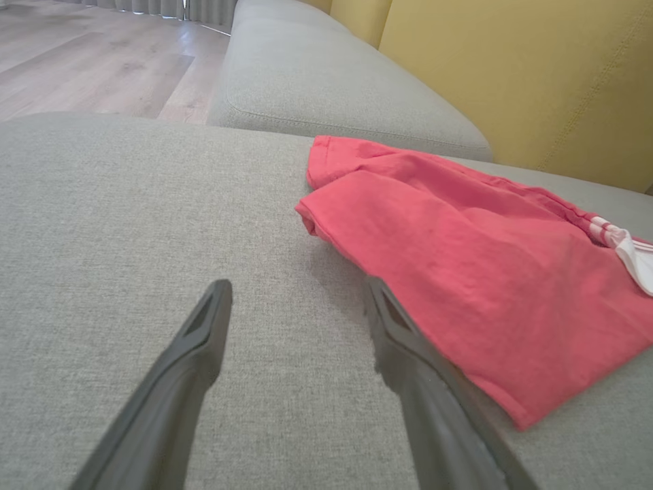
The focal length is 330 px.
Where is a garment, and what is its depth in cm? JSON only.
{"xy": [517, 293], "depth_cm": 16.8}
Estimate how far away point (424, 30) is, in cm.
104.1
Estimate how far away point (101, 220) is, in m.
0.222
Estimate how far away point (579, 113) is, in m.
0.548
